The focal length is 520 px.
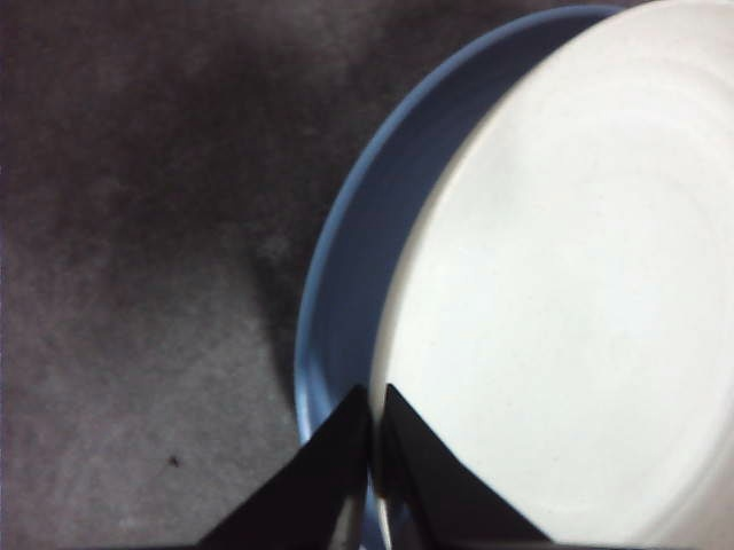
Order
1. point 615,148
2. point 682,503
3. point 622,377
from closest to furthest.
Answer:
point 615,148
point 622,377
point 682,503

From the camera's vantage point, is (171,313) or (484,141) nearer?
(484,141)

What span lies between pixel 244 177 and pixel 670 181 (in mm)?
119

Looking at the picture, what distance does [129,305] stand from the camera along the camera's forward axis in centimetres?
14.1

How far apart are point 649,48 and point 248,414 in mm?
145

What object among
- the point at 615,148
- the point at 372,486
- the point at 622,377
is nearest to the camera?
the point at 372,486

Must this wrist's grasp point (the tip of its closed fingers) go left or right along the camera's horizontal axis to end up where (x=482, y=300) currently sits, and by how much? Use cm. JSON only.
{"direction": "right", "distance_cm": 2.4}

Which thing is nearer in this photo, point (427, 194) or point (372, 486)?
point (372, 486)

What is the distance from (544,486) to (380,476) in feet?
0.202

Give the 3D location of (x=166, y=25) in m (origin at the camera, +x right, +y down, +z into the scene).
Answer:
(-0.052, -0.063, 0.131)

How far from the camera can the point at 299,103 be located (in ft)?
0.486

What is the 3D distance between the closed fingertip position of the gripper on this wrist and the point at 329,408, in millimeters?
45

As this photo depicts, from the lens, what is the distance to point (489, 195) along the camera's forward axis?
0.114 meters

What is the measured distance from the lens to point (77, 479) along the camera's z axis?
0.144m

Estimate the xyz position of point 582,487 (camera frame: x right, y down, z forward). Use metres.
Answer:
(0.059, 0.061, 0.151)

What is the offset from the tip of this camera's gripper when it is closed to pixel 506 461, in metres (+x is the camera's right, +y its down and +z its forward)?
(0.032, 0.017, 0.007)

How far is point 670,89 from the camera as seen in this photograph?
0.434ft

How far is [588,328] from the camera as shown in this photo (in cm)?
14.1

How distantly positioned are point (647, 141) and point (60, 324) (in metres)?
0.159

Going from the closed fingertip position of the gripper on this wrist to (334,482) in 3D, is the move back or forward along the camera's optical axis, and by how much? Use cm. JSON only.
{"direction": "back", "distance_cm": 4.2}

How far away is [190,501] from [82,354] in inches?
2.20

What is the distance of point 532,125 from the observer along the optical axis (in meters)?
0.112

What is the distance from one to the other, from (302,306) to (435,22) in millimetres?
96

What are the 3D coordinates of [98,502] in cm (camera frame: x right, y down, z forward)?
(-7.8, 6.4, 14.7)

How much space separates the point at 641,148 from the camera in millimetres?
136

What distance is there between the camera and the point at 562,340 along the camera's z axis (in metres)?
0.136
